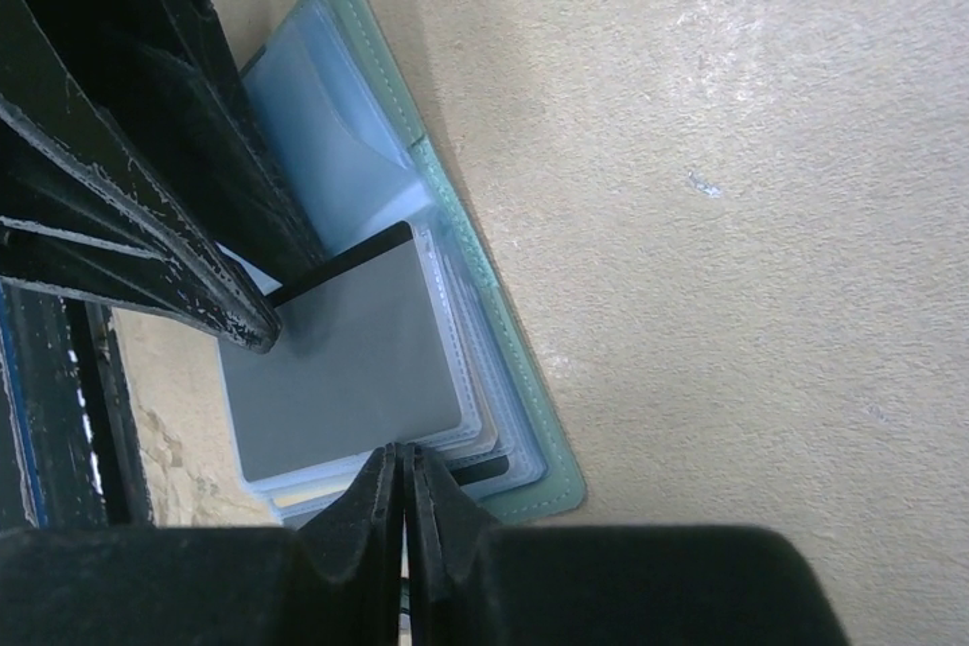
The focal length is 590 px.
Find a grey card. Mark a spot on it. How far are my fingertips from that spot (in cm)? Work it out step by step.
Where the fingertips would meet: at (403, 473), depth ≈ 14.6 cm
Grey card: at (349, 390), depth ≈ 16.2 cm
Forward = object depth − fingertip depth = 16.2 − 14.6 = 1.6 cm
Right of the fingertips ≈ -1.5 cm
Down from the fingertips ≈ -1.9 cm
Distance = √(forward² + right² + down²) = √(1.6² + (-1.5)² + (-1.9)²) = 2.9 cm
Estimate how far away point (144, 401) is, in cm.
25.2
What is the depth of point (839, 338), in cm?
11.3
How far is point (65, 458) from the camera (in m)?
0.29
